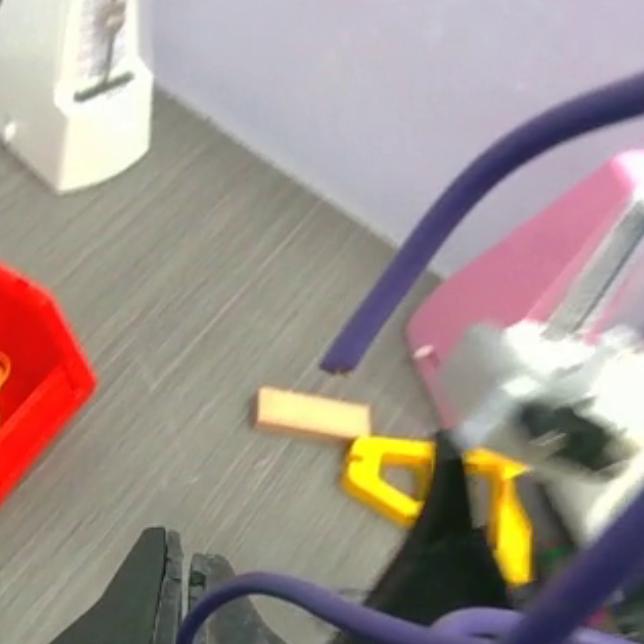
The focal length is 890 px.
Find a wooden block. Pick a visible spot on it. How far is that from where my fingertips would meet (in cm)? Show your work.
Where the fingertips would meet: at (183, 563), depth ≈ 14.9 cm
Wooden block: at (307, 416), depth ≈ 57.4 cm
Forward = object depth - fingertip depth = 57.4 - 14.9 = 42.5 cm
Right of the fingertips ≈ 7.1 cm
Down from the fingertips ≈ -4.3 cm
Distance = √(forward² + right² + down²) = √(42.5² + 7.1² + (-4.3)²) = 43.3 cm
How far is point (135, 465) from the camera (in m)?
0.539
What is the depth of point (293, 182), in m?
0.701
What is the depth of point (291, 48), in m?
0.692
